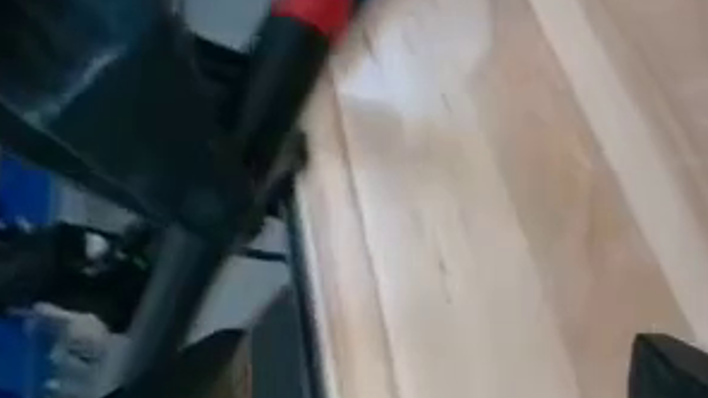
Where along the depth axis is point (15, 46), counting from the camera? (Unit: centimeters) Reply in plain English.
The picture puts point (15, 46) at a depth of 13.5 cm.
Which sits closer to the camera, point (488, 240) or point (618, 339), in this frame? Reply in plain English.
Checking point (488, 240) against point (618, 339), the one with less depth is point (618, 339).
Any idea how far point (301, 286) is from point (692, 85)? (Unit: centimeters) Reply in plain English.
The distance from point (301, 286) to point (692, 85) is 24.9 cm.
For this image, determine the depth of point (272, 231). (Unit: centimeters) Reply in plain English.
From the lens, point (272, 231) is about 48.7 cm away.
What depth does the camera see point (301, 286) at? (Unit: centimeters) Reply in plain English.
The range from the camera to point (301, 286) is 43.5 cm.
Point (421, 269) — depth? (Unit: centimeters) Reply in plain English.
Along the camera's viewing axis, point (421, 269) is 34.3 cm out.
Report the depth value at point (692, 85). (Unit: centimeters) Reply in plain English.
From the viewpoint of this photo, point (692, 85) is 24.6 cm away.
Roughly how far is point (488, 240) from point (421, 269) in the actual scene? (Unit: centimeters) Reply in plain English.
Straight-line distance, point (488, 240) to point (421, 269): 4.3 cm.
